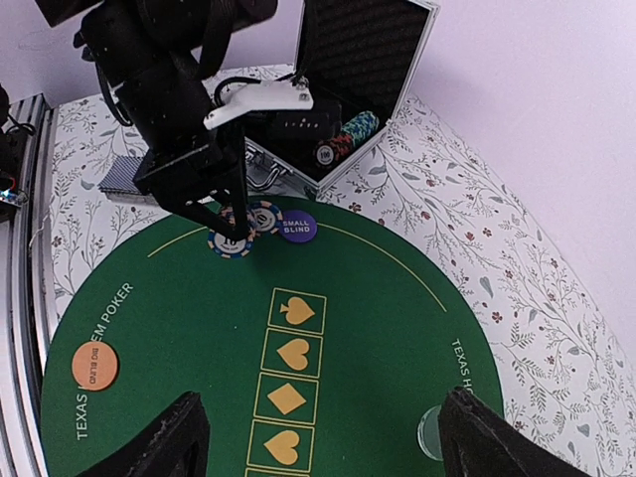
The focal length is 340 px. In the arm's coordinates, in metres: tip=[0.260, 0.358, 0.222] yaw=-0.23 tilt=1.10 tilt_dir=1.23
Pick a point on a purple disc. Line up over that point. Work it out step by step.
Purple disc: at (299, 229)
Going straight down, the gripper lands at: (274, 441)
Gap right in the image ≈ 0.018 m
Gap up in the image ≈ 0.230 m
Image right, in the arm's axes = (cos(yaw), sin(yaw)) = (cos(-0.23), sin(-0.23)) = (0.974, -0.228)
Image up, in the arm's axes = (-sin(yaw), cos(yaw)) = (0.228, 0.974)
Move = gap right × image right + gap up × image up = 0.018 × (0.974, -0.228) + 0.230 × (0.228, 0.974) = (0.070, 0.220) m
Goal = tip + move = (0.260, 0.358) + (0.070, 0.220) = (0.330, 0.578) m
Length of the move = √(0.070² + 0.220²) = 0.231 m
Lined up to begin with (within 0.02 m)? 0.231 ≥ 0.02, so no
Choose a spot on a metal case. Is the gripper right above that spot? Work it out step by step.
Metal case: at (270, 166)
Going straight down, the gripper lands at: (274, 441)
Gap right in the image ≈ -0.024 m
Gap up in the image ≈ 0.319 m
Image right, in the arm's axes = (cos(yaw), sin(yaw)) = (cos(-0.23), sin(-0.23)) = (0.974, -0.228)
Image up, in the arm's axes = (-sin(yaw), cos(yaw)) = (0.228, 0.974)
Move = gap right × image right + gap up × image up = -0.024 × (0.974, -0.228) + 0.319 × (0.228, 0.974) = (0.049, 0.316) m
Goal = tip + move = (0.260, 0.358) + (0.049, 0.316) = (0.309, 0.674) m
Length of the move = √(0.049² + 0.316²) = 0.320 m
Lined up (within 0.02 m)? 0.320 ≥ 0.02, so no
